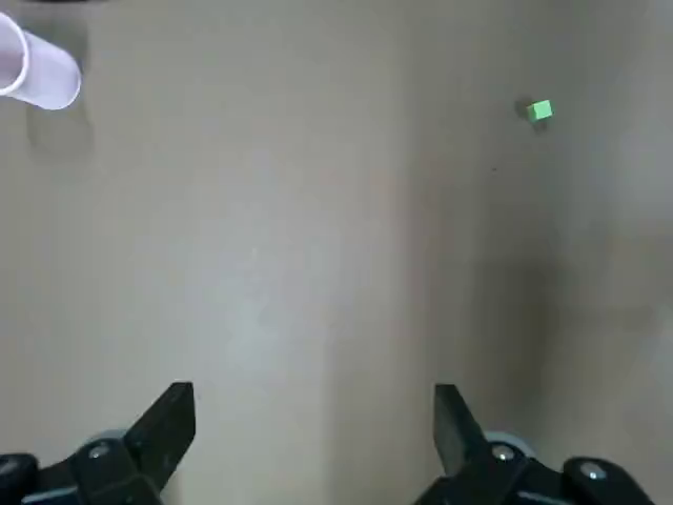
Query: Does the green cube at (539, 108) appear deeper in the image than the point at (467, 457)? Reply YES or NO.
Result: YES
